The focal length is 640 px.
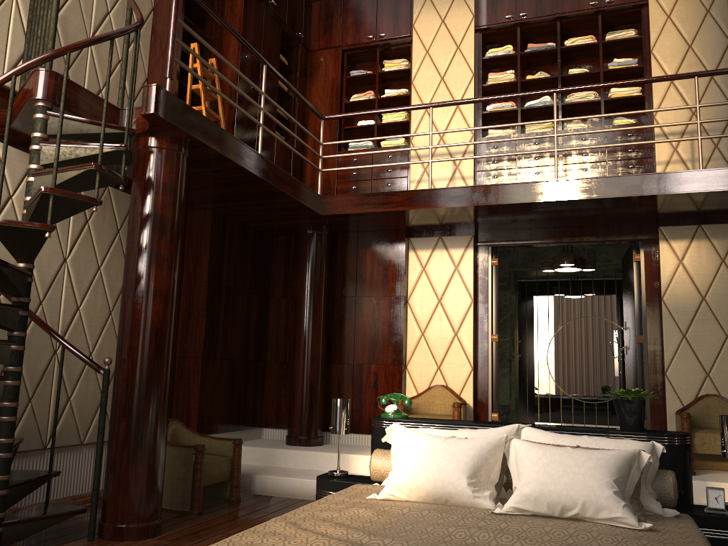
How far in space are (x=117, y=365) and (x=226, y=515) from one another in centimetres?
121

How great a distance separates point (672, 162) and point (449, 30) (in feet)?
7.78

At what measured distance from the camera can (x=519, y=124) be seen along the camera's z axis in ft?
16.2

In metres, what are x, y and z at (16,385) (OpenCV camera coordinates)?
(-1.66, 0.54, 3.05)

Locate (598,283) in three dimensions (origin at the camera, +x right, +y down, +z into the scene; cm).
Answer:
(260, 11, 705)

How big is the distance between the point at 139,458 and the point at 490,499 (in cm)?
192

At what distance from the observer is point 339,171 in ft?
20.6

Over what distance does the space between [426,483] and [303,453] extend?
2.74 meters

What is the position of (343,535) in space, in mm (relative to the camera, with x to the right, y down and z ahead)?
(-65, 826, 2008)

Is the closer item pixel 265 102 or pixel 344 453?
pixel 344 453

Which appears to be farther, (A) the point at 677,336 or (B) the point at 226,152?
(A) the point at 677,336

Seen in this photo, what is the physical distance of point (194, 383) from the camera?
505cm

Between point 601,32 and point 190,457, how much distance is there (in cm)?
511

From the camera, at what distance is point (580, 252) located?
6.86m

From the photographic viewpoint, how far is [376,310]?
5747 mm

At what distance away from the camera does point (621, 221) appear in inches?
208

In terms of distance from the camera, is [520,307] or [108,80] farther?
[520,307]

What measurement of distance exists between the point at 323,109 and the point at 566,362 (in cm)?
378

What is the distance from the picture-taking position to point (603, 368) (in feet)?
22.6

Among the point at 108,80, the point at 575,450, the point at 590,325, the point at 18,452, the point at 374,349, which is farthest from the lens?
the point at 590,325

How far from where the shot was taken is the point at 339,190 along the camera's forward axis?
624 centimetres

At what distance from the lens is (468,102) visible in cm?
512

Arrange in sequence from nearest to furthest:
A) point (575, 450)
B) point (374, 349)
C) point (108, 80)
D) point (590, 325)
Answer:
point (575, 450), point (108, 80), point (374, 349), point (590, 325)
